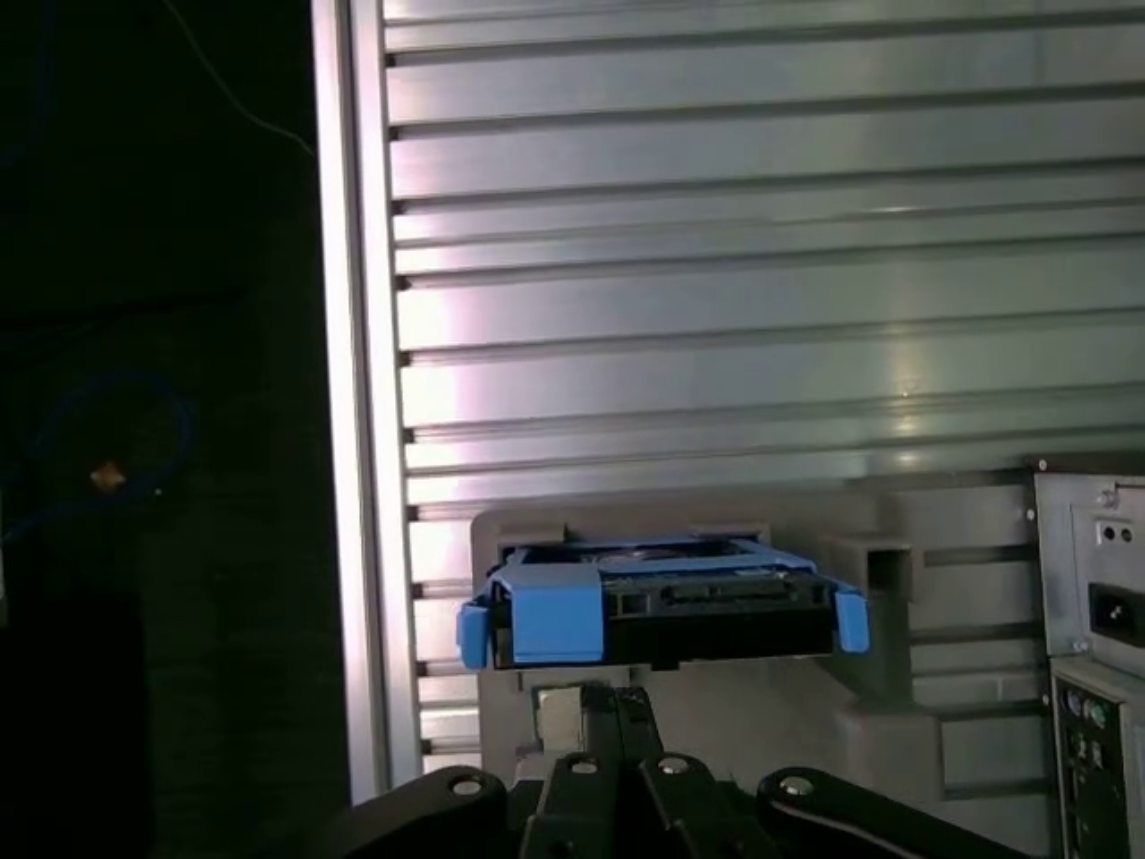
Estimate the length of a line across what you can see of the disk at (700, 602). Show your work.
True size ≈ 11.4 cm
Opposite edges: (459, 611), (865, 597)
Size in the image = √((865 - 459)² + (611 - 597)²) = 406 px
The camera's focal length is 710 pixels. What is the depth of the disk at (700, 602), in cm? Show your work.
Distance from the camera = focal length · true size / size in the image = 710 · 11.4 / 406 = 19.9 cm
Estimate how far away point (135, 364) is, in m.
1.171
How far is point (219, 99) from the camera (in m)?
1.192
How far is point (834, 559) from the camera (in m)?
0.344
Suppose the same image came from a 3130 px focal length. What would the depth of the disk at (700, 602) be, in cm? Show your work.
Distance from the camera = focal length · true size / size in the image = 3130 · 11.4 / 406 = 87.9 cm
